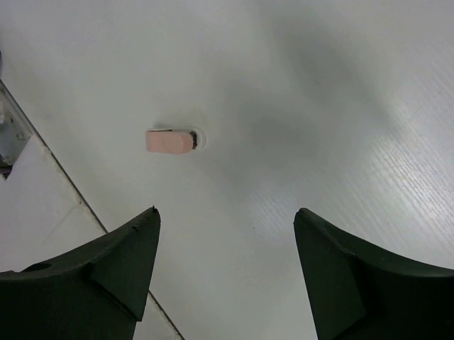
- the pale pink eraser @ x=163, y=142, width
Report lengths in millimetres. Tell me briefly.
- Width-wise, the pale pink eraser @ x=163, y=142 comes in at 22 mm.
